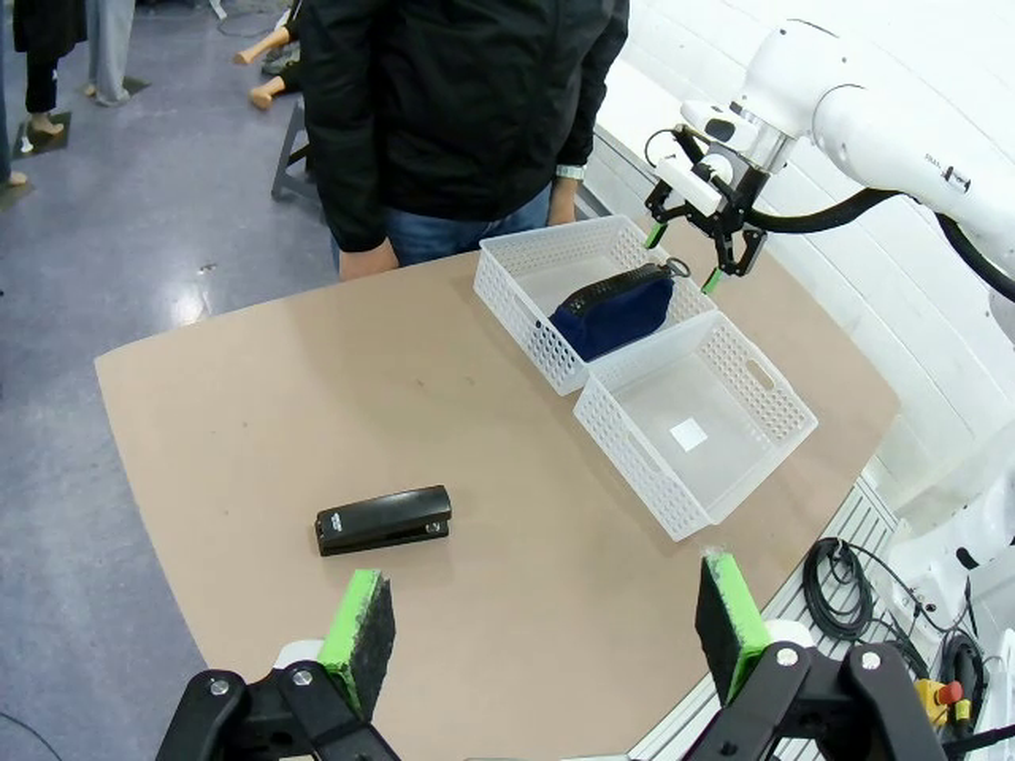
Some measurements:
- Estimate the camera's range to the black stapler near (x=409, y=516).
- Depth: 0.470 m.
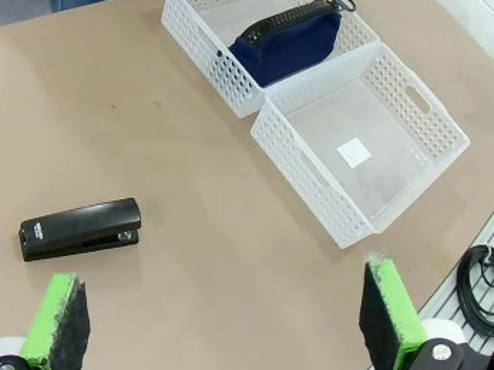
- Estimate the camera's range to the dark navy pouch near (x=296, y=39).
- Depth: 0.714 m.
